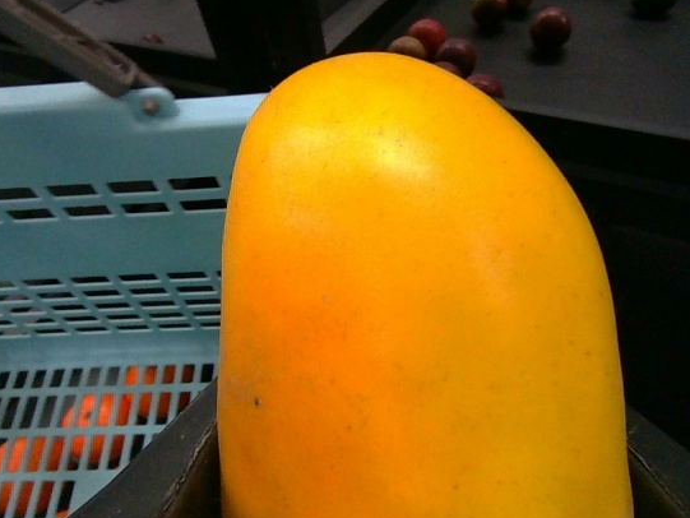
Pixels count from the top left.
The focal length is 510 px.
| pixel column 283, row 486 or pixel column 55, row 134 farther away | pixel column 55, row 134 |
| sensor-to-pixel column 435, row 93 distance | 7.2 cm |
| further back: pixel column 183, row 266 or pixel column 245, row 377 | pixel column 183, row 266 |
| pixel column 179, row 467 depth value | 6.8 cm |
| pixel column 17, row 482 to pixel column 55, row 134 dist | 24.5 cm |
